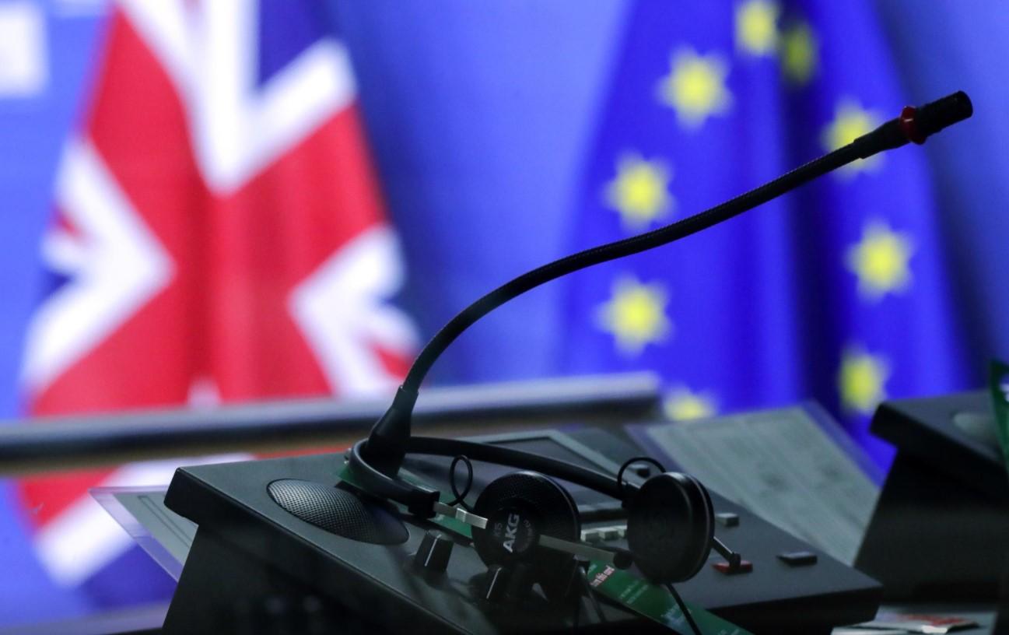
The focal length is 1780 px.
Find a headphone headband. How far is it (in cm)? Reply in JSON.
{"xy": [473, 452], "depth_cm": 123.4}
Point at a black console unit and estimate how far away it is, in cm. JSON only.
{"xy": [446, 596], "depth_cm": 100.0}
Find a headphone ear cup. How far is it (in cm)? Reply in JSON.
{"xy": [526, 524], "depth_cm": 102.0}
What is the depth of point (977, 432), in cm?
136.2
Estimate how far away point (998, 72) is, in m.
1.442
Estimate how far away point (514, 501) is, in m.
1.033
